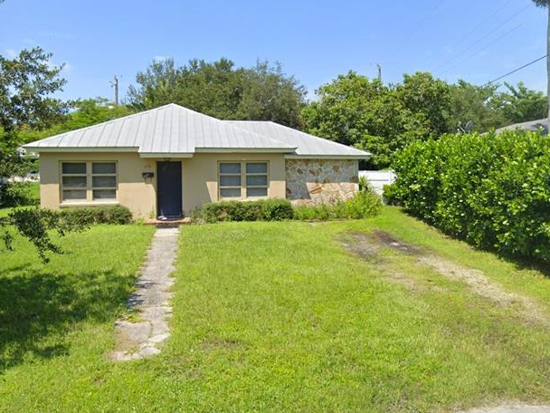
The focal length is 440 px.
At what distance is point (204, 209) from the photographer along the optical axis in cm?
1358

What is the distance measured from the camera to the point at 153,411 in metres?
3.21

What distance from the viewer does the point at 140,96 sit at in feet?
138

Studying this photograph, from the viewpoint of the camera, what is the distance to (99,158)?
13.4 metres

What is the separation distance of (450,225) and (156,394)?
30.5 ft

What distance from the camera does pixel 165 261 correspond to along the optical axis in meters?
8.42

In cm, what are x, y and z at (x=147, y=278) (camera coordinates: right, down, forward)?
(-211, 119, 718)

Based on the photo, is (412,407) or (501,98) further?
(501,98)

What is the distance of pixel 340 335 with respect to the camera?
4659 mm

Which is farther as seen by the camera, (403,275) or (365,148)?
(365,148)

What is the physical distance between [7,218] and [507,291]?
272 inches

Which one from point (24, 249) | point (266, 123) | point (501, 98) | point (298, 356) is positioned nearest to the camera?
point (298, 356)

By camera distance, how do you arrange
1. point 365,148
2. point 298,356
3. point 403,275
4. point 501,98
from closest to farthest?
point 298,356 → point 403,275 → point 365,148 → point 501,98

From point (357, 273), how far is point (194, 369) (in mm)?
4213

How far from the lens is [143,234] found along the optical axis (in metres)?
11.2

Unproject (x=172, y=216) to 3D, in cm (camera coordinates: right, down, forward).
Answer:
(-339, 34, 1427)

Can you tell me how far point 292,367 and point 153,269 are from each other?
455 cm

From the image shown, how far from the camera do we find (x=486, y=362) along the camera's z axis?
4.10 meters

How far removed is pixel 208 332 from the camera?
15.5 feet

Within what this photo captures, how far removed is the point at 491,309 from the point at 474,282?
1.45m

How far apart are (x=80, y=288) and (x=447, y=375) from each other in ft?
16.7

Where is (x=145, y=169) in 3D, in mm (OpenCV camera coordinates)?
(-4138, -1170, 13760)

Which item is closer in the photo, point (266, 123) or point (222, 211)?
point (222, 211)
